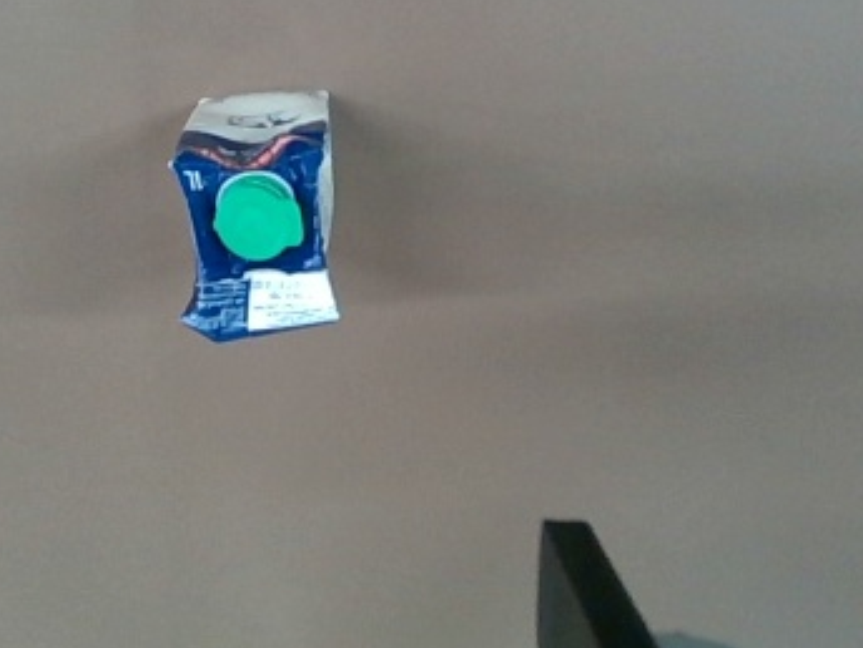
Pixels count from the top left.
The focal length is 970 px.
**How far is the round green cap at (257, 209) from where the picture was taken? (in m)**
I'd say 0.376 m.

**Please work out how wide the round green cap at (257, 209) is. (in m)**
Around 0.035 m, I'd say.

